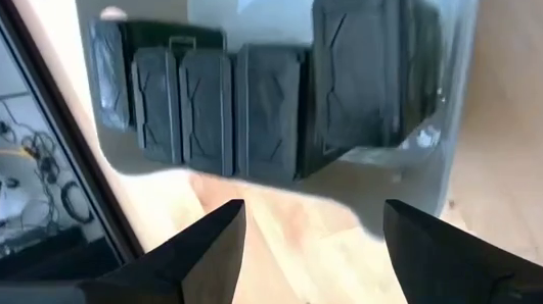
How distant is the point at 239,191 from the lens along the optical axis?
0.870ft

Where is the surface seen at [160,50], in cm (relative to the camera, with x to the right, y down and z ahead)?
(-5.1, -4.7, 15.6)

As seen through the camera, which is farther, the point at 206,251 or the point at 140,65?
the point at 140,65

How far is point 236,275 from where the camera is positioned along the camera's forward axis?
0.291 ft

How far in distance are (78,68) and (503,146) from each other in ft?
1.20

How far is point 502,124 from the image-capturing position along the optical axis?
161 millimetres

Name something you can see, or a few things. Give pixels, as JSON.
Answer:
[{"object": "smoky grey tray", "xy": [449, 102]}]

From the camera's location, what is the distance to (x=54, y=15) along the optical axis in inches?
13.17

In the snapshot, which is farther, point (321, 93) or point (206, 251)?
point (321, 93)

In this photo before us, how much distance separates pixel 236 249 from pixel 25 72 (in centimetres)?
38.0

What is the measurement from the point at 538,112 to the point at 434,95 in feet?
0.16

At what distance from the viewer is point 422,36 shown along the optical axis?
12.3 centimetres

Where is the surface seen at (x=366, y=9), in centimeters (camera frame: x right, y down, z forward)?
(3.0, -4.6, 10.5)

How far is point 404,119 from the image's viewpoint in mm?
108

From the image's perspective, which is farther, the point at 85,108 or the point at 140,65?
the point at 85,108

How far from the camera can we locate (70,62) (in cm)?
34.1

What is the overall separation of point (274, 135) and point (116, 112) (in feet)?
0.33

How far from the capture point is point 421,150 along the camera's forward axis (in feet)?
0.60
